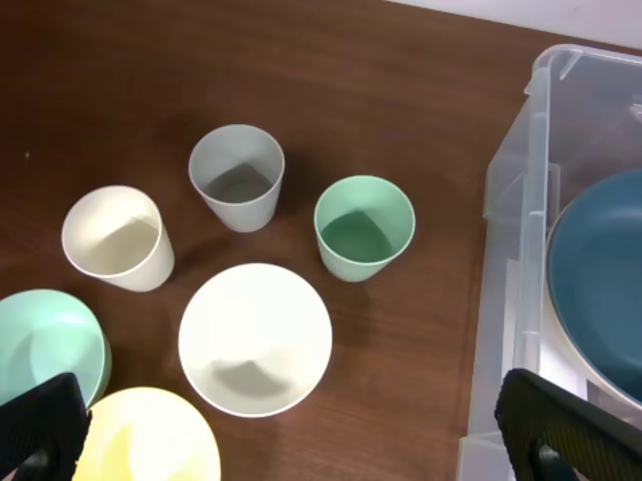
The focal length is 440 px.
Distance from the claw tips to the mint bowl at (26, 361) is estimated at 37.3 cm.
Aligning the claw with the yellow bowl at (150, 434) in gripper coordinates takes 11.9 cm to the left and 22.6 cm down.
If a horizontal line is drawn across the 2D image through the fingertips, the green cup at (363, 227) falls above it.
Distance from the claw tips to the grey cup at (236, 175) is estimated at 34.5 cm.
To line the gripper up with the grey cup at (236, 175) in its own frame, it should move 5.9 cm to the left and 5.6 cm down.
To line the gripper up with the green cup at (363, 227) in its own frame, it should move 6.3 cm to the right and 9.8 cm down.
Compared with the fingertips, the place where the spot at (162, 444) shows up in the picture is lower.
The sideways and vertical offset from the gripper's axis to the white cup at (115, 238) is 16.0 cm to the left and 9.4 cm down.
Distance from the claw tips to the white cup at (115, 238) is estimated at 33.2 cm.
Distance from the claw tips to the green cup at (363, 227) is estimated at 32.8 cm.
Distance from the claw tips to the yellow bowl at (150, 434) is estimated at 31.1 cm.
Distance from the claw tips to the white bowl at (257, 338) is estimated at 29.6 cm.
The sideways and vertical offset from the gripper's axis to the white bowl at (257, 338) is 3.5 cm to the left and 17.4 cm down.
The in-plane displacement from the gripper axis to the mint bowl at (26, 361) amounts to 23.6 cm to the left and 18.7 cm down.
